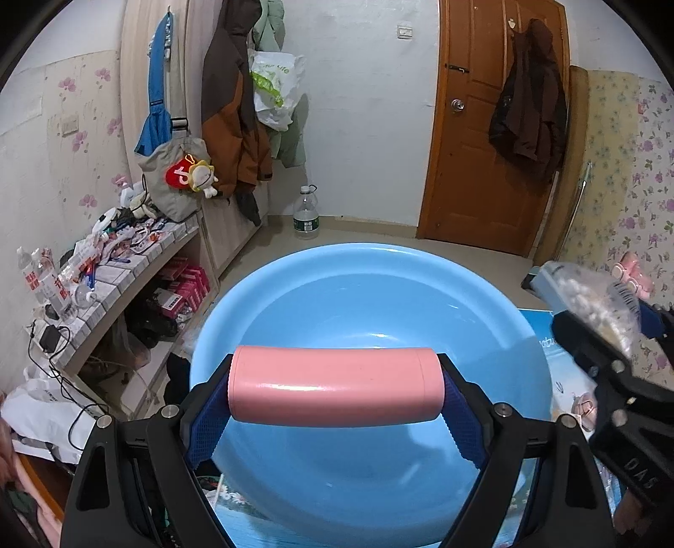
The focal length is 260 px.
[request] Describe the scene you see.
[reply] You are in a lived-in room with pale and floral-patterned walls, and a large round plastic tub fills the middle of your view. On the left, a low shelf is crowded with bottles and small items, with bags and jackets hanging above it. A brown door with a dark jacket hanging on it stands at the back.
[request] Could you tell me how far apart the point near (127, 261) and the light blue basin near (379, 287) really are? No need to be exact.
[reply] 81 cm
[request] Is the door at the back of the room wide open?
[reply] No, it looks closed.
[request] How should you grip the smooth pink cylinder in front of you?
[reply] Close your jaws evenly on both of its ends and hold it level so it doesn't slip.
[request] Which one is less deep in the scene, the wooden door near (467, 151) or the point near (127, 261)?
[reply] the point near (127, 261)
[request] Depth to the light blue basin near (379, 287), please. No need to be exact.
[reply] 27 cm
